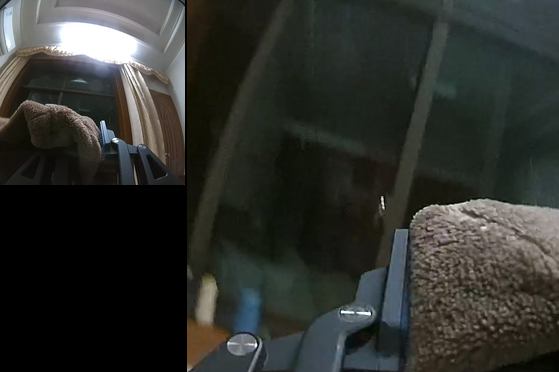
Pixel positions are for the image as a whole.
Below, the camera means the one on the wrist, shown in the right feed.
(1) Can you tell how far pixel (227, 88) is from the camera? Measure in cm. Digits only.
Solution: 89.9
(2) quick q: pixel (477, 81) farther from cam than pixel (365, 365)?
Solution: yes
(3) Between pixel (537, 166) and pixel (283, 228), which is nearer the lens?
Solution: pixel (283, 228)
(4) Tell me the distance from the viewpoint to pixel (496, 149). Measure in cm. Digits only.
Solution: 100.0
